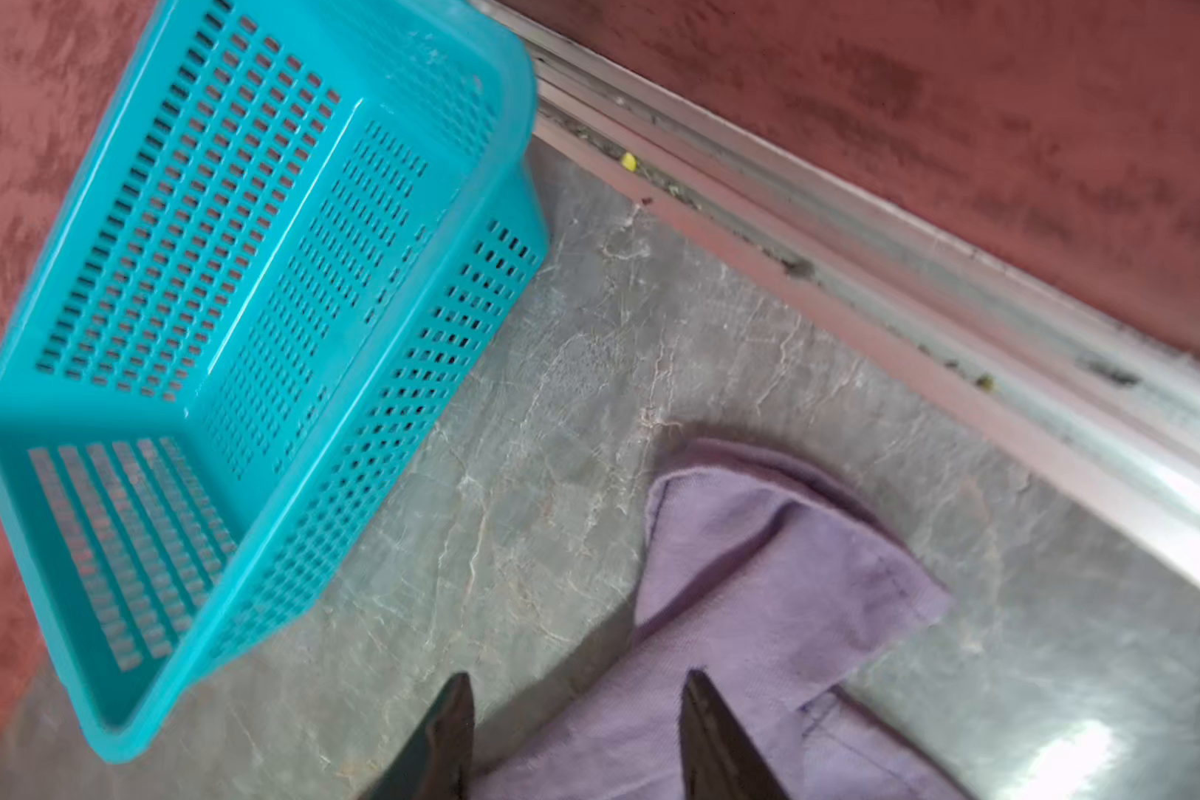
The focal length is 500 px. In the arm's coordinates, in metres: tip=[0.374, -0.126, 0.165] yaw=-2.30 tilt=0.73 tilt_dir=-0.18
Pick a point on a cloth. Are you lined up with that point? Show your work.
Cloth: at (778, 589)
Spot straight below the gripper: (712, 589)
Offset right in the image ≈ 0.028 m
Offset up in the image ≈ 0.003 m
Image right, in the arm's axes = (cos(yaw), sin(yaw)) = (cos(-2.30), sin(-2.30)) = (-0.666, -0.746)
Image up, in the arm's axes = (-sin(yaw), cos(yaw)) = (0.746, -0.666)
Move = offset right × image right + offset up × image up = 0.028 × (-0.666, -0.746) + 0.003 × (0.746, -0.666) = (-0.016, -0.023) m
Target = tip + move = (0.374, -0.126) + (-0.016, -0.023) = (0.358, -0.149) m
Length of the move = √((-0.016)² + (-0.023)²) = 0.028 m
Lined up (within 0.02 m)? 0.028 ≥ 0.02, so no
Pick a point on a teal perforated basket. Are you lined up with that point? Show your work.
Teal perforated basket: at (295, 250)
Spot straight below the gripper: (712, 589)
Offset right in the image ≈ -0.289 m
Offset up in the image ≈ 0.207 m
Image right, in the arm's axes = (cos(yaw), sin(yaw)) = (cos(-2.30), sin(-2.30)) = (-0.666, -0.746)
Image up, in the arm's axes = (-sin(yaw), cos(yaw)) = (0.746, -0.666)
Move = offset right × image right + offset up × image up = -0.289 × (-0.666, -0.746) + 0.207 × (0.746, -0.666) = (0.347, 0.078) m
Target = tip + move = (0.374, -0.126) + (0.347, 0.078) = (0.721, -0.048) m
Length of the move = √(0.347² + 0.078²) = 0.356 m
Lined up (within 0.02 m)? 0.356 ≥ 0.02, so no
